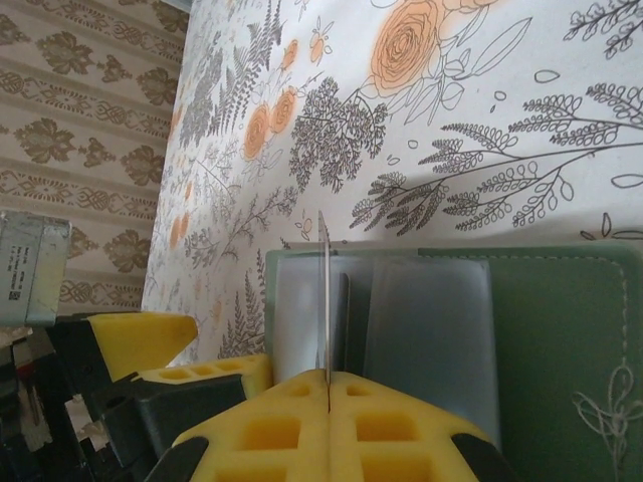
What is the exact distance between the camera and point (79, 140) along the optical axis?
589 mm

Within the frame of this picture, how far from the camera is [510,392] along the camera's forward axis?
0.082 meters

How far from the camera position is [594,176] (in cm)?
8.9

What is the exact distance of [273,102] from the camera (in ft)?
0.853

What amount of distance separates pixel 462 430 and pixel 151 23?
0.790 m

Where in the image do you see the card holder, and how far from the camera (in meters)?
[563,332], 0.074 meters

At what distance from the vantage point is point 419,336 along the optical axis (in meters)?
0.087

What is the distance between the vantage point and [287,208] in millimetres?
217

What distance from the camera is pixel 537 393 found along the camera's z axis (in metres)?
0.078

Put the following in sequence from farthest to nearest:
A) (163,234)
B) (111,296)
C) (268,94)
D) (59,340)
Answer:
(111,296)
(163,234)
(268,94)
(59,340)

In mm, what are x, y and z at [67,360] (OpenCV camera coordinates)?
(-142, 67, 215)

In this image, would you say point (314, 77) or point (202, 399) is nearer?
point (202, 399)

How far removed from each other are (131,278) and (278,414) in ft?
2.014

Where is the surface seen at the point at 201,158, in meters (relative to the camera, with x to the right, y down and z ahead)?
(-0.126, -0.084, 0.400)

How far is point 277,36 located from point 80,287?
48.7 cm

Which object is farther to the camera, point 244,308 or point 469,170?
point 244,308

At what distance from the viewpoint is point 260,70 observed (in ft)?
0.959
